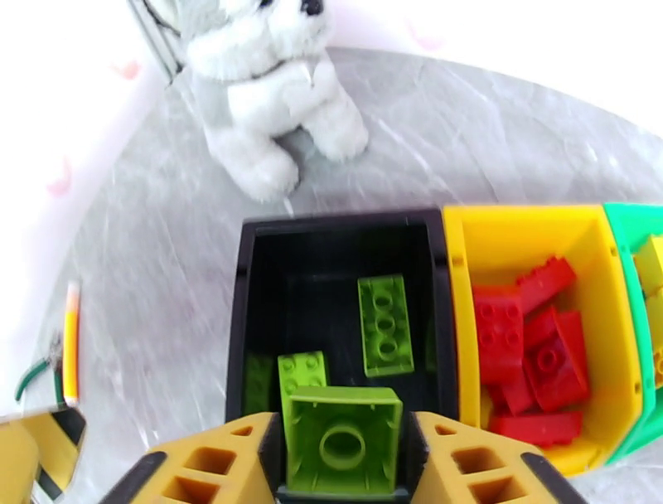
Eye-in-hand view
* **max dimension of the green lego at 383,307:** 67 millimetres
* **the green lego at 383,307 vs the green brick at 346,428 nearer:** The green brick
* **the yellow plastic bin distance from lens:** 211 millimetres
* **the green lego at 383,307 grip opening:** 31 millimetres
